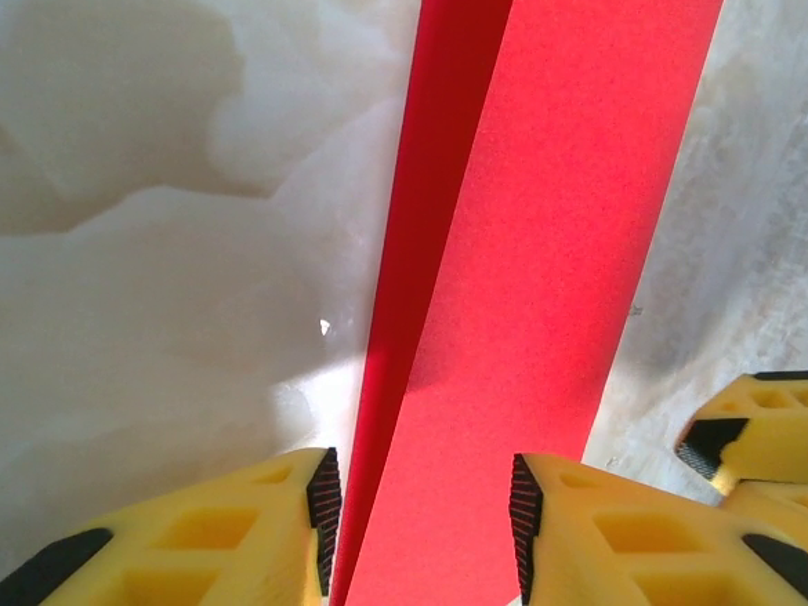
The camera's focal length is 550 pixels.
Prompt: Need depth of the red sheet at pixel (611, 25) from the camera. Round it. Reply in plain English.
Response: In camera coordinates, the red sheet at pixel (611, 25) has a depth of 12 cm.

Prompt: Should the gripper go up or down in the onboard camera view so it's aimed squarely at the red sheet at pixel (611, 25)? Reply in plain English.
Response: Aiming the end effector at the red sheet at pixel (611, 25) requires, in the camera image, a move up.

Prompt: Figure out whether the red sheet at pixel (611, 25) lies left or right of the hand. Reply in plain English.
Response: The red sheet at pixel (611, 25) is positioned to the gripper's right.

